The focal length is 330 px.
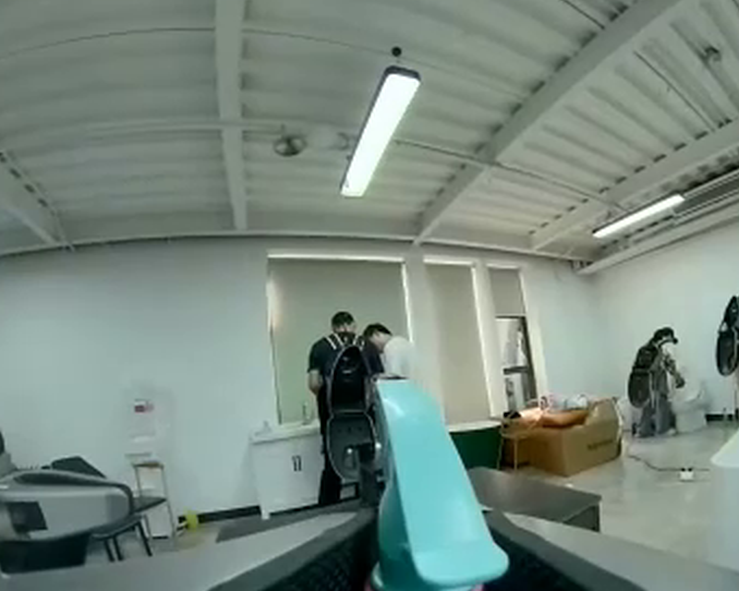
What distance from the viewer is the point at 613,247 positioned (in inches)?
170.72

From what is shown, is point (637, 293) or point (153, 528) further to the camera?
point (637, 293)

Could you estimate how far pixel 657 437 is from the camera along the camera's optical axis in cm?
278.9

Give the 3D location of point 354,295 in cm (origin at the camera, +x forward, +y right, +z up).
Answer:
(385.1, -17.9, 0.2)

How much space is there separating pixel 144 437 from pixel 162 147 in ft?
7.87

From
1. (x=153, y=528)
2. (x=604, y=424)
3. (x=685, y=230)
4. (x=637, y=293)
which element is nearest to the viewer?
(x=153, y=528)

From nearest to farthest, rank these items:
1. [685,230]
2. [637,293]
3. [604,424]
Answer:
[604,424], [685,230], [637,293]

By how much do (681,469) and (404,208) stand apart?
12.493 feet

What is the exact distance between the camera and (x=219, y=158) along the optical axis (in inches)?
101.80

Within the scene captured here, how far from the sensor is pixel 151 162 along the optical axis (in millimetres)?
2455

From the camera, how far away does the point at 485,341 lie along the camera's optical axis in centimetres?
415.4

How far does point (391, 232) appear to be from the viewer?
3.81 meters

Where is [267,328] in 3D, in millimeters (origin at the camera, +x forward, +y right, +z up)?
(3377, -1058, -319)

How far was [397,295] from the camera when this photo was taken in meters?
4.02

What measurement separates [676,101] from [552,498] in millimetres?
3130

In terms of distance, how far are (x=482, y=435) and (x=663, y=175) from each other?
3.28 m

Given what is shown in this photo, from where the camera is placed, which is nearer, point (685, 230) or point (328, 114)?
point (328, 114)

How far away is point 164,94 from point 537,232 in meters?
4.39

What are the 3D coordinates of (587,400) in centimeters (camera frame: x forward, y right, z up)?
(276.9, 220.9, -102.4)

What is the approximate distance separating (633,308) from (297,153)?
4824mm

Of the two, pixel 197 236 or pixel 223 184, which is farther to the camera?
pixel 197 236

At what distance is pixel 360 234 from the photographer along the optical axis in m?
3.70

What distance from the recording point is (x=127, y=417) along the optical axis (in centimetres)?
254.2
